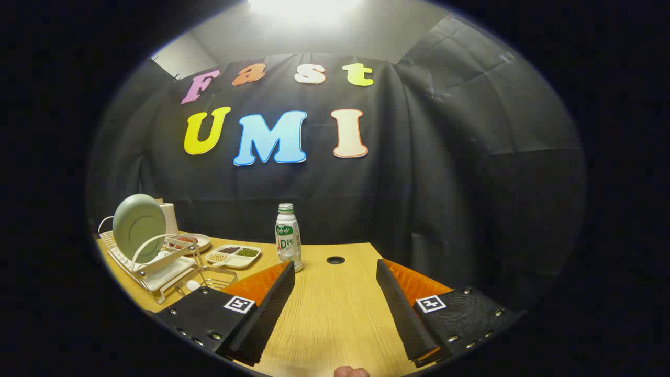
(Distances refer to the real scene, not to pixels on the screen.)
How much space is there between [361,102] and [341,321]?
0.982 metres

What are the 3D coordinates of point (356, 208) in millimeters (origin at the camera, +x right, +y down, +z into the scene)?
(76, 66, 772)

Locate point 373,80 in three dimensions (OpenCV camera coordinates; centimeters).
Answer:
(20.0, -78.7, 78.6)

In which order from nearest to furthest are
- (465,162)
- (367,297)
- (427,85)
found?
1. (367,297)
2. (465,162)
3. (427,85)

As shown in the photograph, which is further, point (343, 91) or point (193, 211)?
point (343, 91)

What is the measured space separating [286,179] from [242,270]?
481mm

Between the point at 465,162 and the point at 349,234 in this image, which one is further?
the point at 349,234

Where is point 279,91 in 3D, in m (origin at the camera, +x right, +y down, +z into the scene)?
(-0.318, -0.631, 0.706)

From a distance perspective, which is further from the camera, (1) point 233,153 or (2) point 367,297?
(1) point 233,153

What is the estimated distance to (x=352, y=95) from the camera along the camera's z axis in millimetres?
769

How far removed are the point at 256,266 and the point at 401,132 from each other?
2.889 ft

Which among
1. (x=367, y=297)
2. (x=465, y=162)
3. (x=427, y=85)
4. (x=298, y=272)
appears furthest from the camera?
(x=427, y=85)

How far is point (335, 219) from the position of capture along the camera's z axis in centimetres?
75.9

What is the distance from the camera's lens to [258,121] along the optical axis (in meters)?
0.695

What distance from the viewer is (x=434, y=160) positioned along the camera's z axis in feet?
2.110

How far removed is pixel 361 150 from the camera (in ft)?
2.538

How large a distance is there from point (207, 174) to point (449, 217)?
3.625 ft

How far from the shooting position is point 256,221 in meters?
0.703

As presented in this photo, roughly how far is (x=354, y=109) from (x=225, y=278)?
0.941 meters

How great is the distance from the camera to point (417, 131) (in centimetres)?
72.4

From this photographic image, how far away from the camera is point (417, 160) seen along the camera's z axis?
2.389ft

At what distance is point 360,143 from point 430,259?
0.677m

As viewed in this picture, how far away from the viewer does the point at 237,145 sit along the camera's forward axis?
0.682 metres
